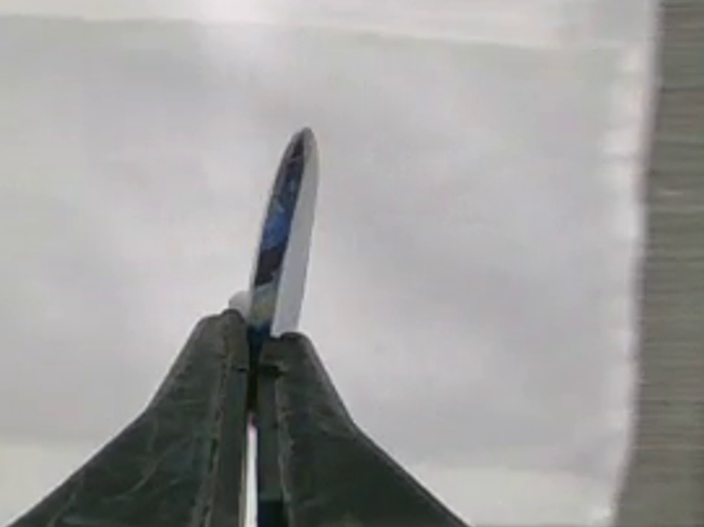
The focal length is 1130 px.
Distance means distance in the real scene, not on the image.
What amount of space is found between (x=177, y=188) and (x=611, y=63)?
114mm

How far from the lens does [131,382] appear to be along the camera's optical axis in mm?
288

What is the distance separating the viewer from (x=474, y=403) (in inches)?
11.31

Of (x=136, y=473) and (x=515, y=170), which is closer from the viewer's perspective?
(x=136, y=473)

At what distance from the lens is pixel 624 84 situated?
0.29 m

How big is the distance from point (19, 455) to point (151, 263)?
6.0 cm

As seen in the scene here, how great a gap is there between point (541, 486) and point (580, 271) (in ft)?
0.19

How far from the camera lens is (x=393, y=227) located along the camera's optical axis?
0.29m

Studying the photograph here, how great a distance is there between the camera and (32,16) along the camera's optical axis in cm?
27.9

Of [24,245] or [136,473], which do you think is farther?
[24,245]

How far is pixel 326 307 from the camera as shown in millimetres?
288

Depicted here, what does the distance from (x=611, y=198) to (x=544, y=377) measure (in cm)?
4.9

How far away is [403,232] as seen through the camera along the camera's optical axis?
29.0 centimetres

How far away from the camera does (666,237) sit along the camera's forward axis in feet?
0.98

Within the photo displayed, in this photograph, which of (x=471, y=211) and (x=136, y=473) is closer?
(x=136, y=473)

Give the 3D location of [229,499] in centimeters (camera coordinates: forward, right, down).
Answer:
(8.8, -1.0, 1.8)

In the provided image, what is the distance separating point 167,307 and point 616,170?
0.395ft

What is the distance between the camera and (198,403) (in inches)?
4.32

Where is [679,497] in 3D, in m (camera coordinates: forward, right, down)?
(0.315, 0.089, 0.063)

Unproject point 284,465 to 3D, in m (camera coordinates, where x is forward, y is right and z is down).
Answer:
(0.095, -0.006, 0.017)
